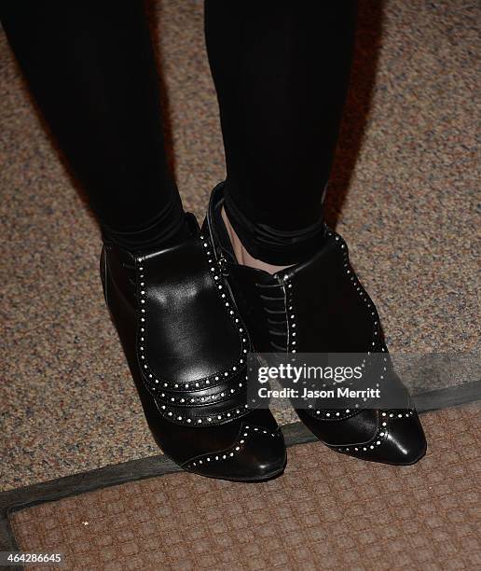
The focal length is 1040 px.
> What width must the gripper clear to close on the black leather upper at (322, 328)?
8.9 cm
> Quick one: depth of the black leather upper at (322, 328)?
73.2 cm
